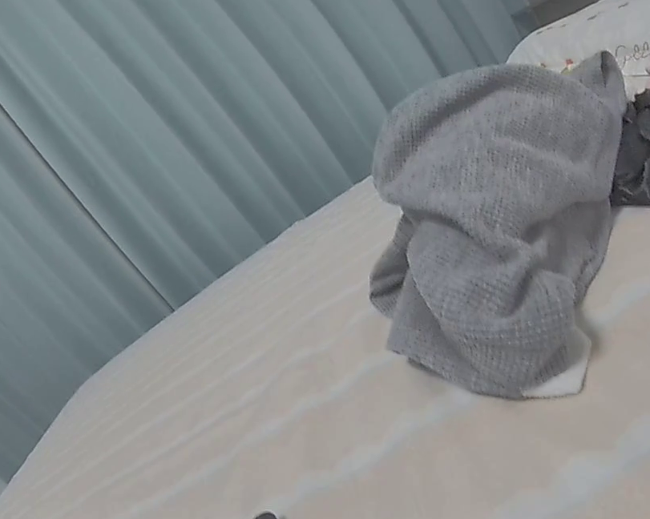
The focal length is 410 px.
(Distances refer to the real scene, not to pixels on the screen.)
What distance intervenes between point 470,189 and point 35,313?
1779 mm

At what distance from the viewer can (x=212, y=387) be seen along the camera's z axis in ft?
1.352

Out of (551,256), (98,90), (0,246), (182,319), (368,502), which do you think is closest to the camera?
(368,502)

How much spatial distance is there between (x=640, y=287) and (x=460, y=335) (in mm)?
108

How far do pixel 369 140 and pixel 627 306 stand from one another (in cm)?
123.4

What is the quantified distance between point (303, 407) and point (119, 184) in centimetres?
130.4

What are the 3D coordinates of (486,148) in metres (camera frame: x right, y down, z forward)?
(0.086, -0.063, 0.225)

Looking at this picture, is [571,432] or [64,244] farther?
[64,244]

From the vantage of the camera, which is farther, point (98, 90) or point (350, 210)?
point (98, 90)

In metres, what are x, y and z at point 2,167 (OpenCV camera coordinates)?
(-1.131, -0.407, 1.299)

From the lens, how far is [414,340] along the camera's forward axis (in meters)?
0.208

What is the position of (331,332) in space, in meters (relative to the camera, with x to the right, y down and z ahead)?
(0.006, 0.062, 0.352)

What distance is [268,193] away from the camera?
1371mm

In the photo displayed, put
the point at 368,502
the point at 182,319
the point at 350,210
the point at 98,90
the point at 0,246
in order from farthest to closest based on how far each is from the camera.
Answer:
the point at 0,246 > the point at 98,90 > the point at 182,319 > the point at 350,210 > the point at 368,502

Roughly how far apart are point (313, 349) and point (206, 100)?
3.777 ft

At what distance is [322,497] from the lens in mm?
180

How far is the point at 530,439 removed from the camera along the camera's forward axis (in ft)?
0.482

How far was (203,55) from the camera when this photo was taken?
1240 millimetres

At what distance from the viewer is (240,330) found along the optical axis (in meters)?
0.532

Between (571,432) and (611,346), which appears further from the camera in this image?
(611,346)

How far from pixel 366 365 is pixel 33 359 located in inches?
72.50

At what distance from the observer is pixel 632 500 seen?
0.330 feet

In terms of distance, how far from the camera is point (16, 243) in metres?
1.382
